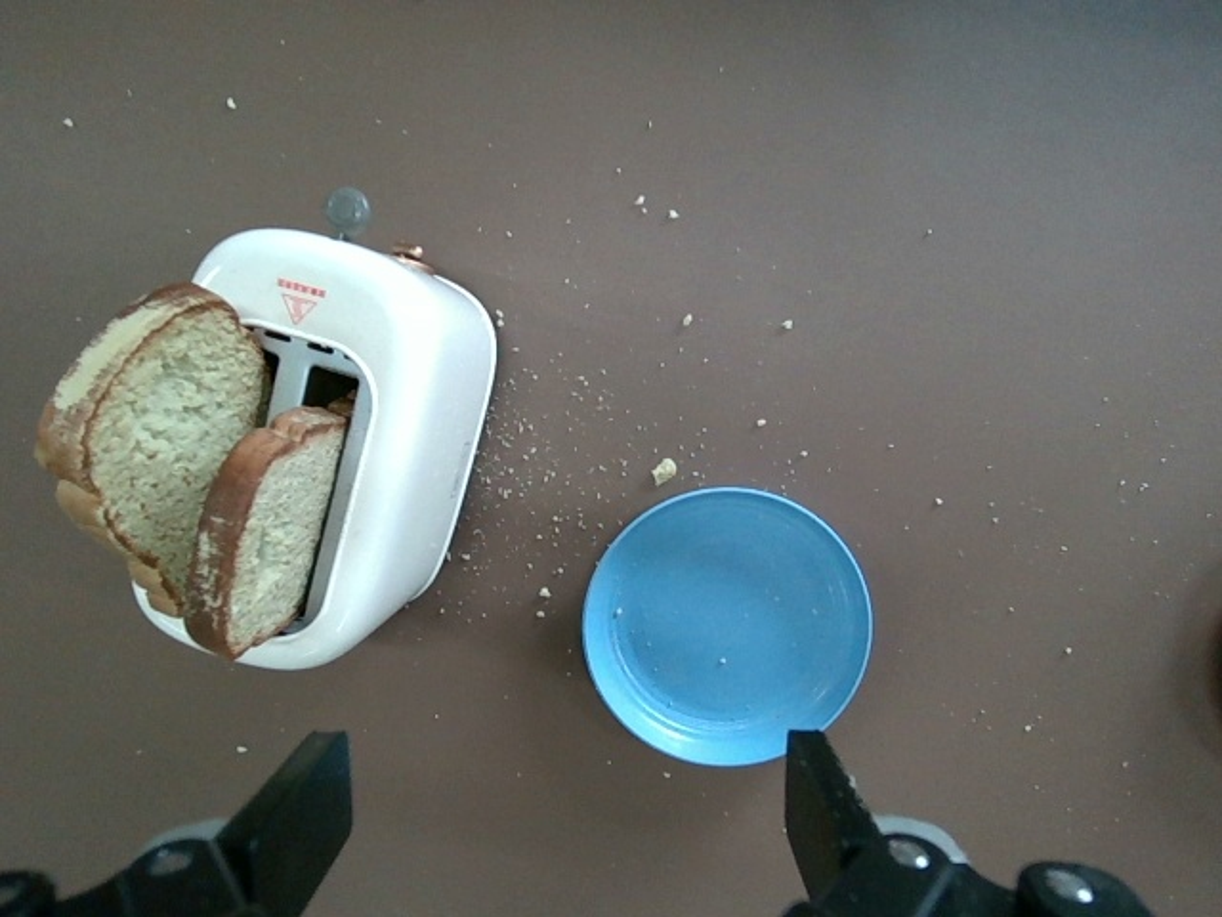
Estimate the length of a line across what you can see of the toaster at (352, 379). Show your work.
Physical size ≈ 22.3 cm
Edge pixels: (331, 199), (382, 622)
Size in pixels = √((382 − 331)² + (622 − 199)²) = 426 px
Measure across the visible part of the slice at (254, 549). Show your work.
Physical size ≈ 10.8 cm
Edge pixels: (227, 655), (291, 409)
Size in pixels = √((291 − 227)² + (655 − 409)²) = 254 px
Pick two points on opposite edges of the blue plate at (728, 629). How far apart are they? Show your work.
Physical size ≈ 19.5 cm
Edge pixels: (606, 702), (846, 549)
Size in pixels = √((846 − 606)² + (702 − 549)²) = 285 px
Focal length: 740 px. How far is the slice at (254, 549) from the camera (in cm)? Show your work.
Distance from the camera = focal length × physical size / size in pixels = 740 × 10.8 / 254 = 31.5 cm
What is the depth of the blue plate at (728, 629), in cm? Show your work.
Distance from the camera = focal length × physical size / size in pixels = 740 × 19.5 / 285 = 50.6 cm
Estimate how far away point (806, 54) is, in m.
0.482
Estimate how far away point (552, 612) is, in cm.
53.1
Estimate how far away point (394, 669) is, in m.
0.539
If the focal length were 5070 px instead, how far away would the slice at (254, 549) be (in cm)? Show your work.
Distance from the camera = focal length × physical size / size in pixels = 5070 × 10.8 / 254 = 215.6 cm
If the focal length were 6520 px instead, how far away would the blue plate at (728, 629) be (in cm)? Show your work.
Distance from the camera = focal length × physical size / size in pixels = 6520 × 19.5 / 285 = 446.1 cm
